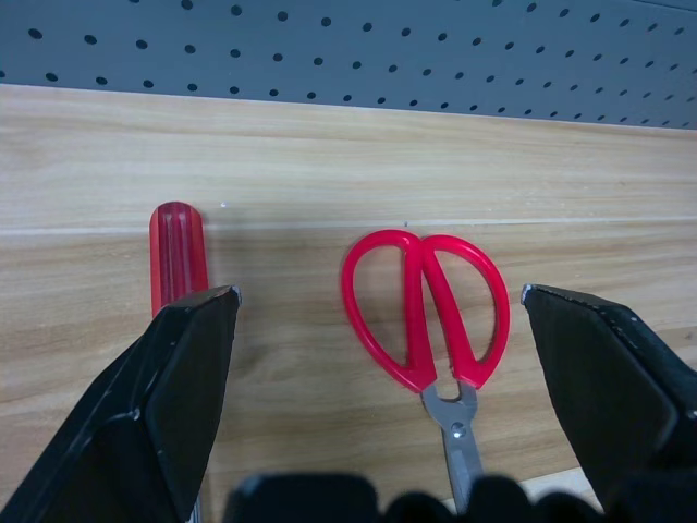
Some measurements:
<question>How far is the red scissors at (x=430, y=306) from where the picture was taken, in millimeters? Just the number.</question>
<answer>219</answer>
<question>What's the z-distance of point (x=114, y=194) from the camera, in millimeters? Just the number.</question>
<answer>211</answer>
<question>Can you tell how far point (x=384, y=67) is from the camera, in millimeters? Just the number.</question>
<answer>262</answer>
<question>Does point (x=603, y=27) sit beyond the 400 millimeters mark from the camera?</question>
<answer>no</answer>
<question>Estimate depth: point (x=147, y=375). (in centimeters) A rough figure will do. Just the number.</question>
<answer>7</answer>
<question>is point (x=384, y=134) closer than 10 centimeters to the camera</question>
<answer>no</answer>
